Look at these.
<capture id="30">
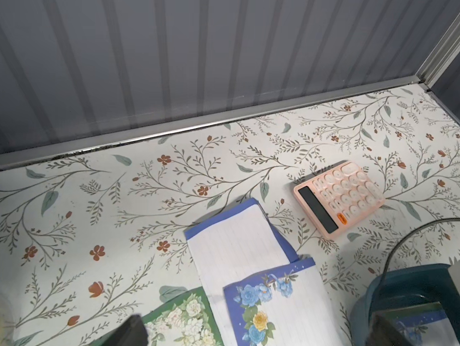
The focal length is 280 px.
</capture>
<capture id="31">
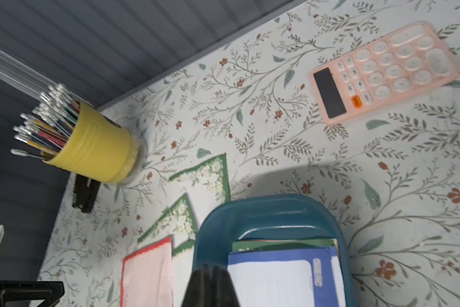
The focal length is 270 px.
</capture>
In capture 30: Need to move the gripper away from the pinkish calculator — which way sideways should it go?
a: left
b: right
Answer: a
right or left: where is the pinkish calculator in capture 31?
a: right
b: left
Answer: a
